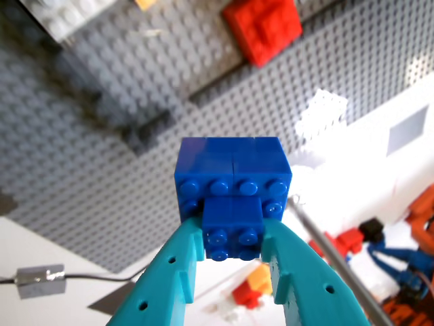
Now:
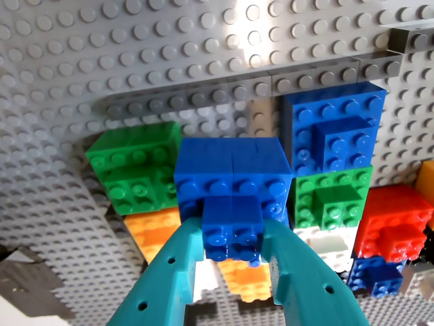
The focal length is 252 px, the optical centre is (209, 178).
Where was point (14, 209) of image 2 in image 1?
out of view
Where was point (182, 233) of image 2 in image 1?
on the gripper
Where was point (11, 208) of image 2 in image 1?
out of view
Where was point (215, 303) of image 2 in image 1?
[165, 112]
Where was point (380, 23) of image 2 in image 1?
out of view
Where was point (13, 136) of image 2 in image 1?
out of view
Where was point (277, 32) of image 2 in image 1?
out of view
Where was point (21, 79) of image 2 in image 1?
out of view
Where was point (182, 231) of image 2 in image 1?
on the gripper
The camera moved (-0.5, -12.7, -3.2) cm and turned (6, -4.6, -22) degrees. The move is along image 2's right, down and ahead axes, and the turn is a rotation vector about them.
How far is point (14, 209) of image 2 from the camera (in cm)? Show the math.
Match in image 1: out of view, so can't triangulate
Depth by eye: about 13.5 cm
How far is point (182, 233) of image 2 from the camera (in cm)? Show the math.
Match in image 1: it moves with the camera, so can't triangulate
Depth by eye: about 7.0 cm
